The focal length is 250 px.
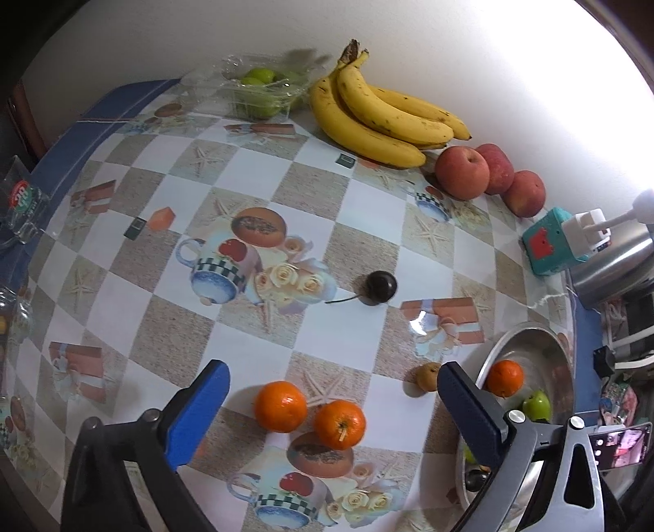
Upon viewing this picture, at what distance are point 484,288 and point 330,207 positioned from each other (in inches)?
7.58

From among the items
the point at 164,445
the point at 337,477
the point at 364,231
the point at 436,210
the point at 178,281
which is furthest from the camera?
the point at 436,210

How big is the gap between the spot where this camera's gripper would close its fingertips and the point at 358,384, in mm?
77

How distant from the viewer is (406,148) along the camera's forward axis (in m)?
0.257

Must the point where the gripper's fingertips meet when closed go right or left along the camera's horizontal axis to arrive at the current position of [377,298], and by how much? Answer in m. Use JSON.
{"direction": "right", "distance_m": 0.039}

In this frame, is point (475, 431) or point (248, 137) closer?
point (475, 431)

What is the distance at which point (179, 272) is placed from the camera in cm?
19.1

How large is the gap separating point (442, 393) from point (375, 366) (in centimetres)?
10.0

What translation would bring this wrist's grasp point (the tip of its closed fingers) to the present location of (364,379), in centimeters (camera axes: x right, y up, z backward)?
(2.7, -3.9, -6.3)

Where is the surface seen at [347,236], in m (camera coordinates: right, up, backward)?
(0.015, 0.049, -0.232)

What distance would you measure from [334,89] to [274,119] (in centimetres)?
9.1

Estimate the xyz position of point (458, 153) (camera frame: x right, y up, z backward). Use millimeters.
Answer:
(156, 165, -248)

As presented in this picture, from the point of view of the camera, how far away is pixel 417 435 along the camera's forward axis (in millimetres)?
184

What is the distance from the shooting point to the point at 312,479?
155 millimetres

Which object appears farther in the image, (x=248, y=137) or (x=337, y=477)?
(x=248, y=137)

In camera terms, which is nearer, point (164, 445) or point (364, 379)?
point (164, 445)

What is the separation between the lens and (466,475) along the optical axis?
0.169 metres

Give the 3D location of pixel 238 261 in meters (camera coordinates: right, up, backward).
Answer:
(-0.079, 0.023, -0.205)

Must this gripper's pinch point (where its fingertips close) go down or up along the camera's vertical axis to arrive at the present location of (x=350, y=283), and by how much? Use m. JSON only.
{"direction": "up", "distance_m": 0.039}

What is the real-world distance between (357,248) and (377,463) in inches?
7.56

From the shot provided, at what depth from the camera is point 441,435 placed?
0.613 ft

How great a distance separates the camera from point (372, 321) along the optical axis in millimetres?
211

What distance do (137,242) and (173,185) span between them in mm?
73

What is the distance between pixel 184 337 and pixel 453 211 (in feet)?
1.047

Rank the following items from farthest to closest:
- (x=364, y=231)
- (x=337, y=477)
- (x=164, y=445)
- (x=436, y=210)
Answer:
(x=436, y=210)
(x=364, y=231)
(x=337, y=477)
(x=164, y=445)

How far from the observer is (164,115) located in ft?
0.828

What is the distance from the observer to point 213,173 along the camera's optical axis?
8.99 inches
